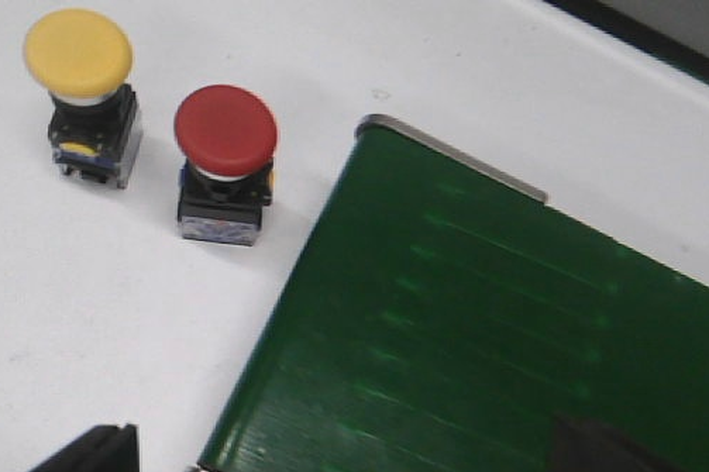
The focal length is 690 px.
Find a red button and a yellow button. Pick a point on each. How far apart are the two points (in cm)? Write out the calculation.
Red button: pixel (224, 127), depth ≈ 26.1 cm
Yellow button: pixel (78, 52), depth ≈ 25.9 cm
Offset across the image ≈ 6.0 cm
Depth offset = 26.1 - 25.9 = 0.2 cm
Total distance = √(offset across the image² + depth offset²) = √(6.0² + 0.2²) = 6.0 cm
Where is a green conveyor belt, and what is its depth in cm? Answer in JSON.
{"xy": [453, 313], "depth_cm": 25.9}
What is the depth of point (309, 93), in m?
0.362
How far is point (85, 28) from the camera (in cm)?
26.4
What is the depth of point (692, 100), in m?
0.409
